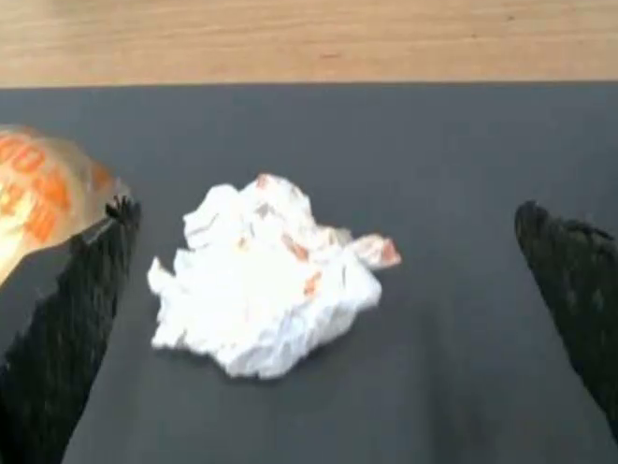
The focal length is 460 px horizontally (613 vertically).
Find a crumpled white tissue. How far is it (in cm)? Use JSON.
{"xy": [269, 275], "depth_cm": 15.5}
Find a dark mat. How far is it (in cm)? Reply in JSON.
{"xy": [422, 151], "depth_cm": 21.2}
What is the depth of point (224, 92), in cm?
25.7
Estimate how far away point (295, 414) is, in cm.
15.4
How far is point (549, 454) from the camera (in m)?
0.137
